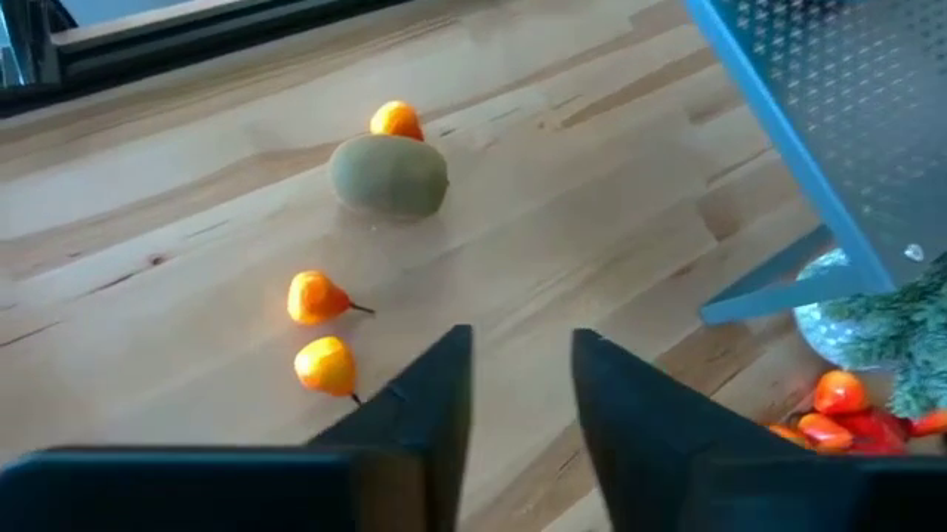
Query: What size is the brown kiwi along its longest edge in metres?
Result: 0.068 meters
Query: How wide is the brown kiwi, so I know how far to open the claw in metres?
Result: 0.048 meters
Query: What's the depth of the brown kiwi in this frame in metres?
Result: 0.273 meters
